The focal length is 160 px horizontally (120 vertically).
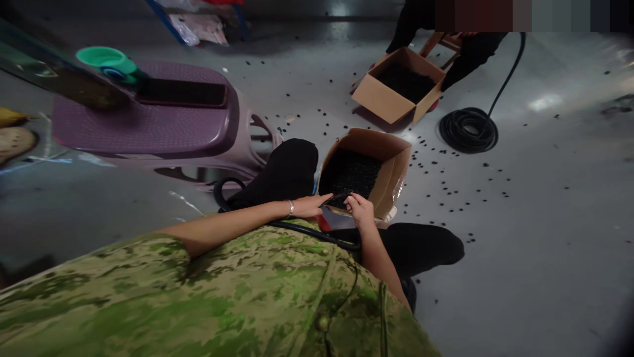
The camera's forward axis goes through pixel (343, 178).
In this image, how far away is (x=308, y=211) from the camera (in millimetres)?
349

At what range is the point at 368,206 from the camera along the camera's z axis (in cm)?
41.7

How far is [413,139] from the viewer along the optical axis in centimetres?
106.3

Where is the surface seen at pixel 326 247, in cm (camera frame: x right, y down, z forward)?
(-3.2, 17.3, 29.7)

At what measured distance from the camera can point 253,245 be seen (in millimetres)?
262

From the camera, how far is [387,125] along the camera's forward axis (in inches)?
40.75

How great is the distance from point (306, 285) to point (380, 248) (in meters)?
0.264

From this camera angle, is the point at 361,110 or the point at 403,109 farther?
the point at 361,110

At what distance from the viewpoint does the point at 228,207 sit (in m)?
0.355

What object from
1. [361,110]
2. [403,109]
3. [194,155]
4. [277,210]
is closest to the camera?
[277,210]

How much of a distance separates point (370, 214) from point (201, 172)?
875mm

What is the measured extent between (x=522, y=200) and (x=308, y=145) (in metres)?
1.706

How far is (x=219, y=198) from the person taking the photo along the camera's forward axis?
1.198 ft

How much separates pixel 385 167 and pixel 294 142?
1.622 ft

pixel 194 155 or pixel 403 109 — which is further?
pixel 403 109

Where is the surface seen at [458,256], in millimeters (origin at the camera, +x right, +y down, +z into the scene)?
(301, 269, 412)

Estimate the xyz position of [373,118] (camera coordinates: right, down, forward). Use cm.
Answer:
(19.2, -51.5, 101.1)

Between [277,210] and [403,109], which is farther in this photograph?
[403,109]

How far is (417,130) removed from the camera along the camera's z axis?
106.9cm

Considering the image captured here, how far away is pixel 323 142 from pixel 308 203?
641 millimetres

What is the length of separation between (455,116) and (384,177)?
2.796ft

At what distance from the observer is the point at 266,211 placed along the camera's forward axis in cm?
30.5

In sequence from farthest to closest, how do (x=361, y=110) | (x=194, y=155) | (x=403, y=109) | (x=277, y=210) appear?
(x=361, y=110) > (x=403, y=109) > (x=194, y=155) > (x=277, y=210)
